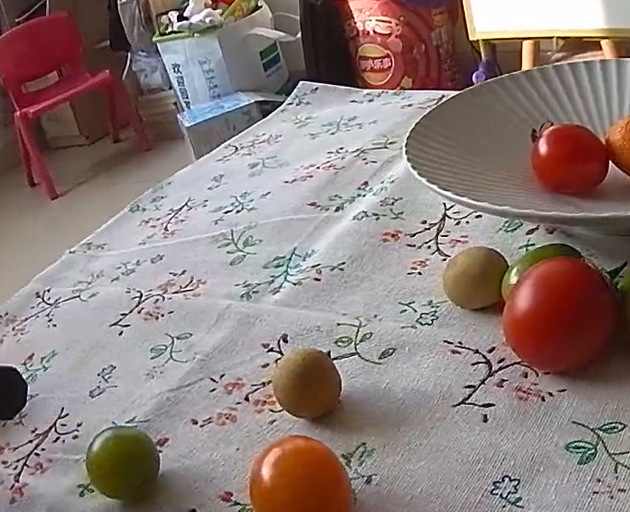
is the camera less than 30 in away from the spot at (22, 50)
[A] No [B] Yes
[A] No
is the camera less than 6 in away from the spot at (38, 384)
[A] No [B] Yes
[A] No
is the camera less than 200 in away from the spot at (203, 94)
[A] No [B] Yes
[B] Yes
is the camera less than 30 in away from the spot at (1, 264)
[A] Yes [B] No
[B] No
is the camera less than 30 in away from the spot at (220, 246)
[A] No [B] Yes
[B] Yes
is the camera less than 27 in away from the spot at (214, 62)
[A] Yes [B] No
[B] No
